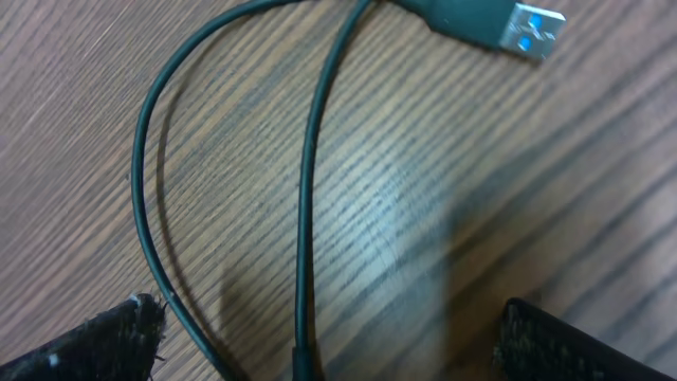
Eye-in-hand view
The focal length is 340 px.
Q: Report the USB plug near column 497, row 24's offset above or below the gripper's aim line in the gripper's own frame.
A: Up: 0.074 m
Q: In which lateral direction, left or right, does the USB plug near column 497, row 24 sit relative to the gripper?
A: right
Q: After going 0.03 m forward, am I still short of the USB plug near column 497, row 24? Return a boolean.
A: True
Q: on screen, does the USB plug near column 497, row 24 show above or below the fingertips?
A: Above
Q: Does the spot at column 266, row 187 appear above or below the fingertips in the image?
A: Above
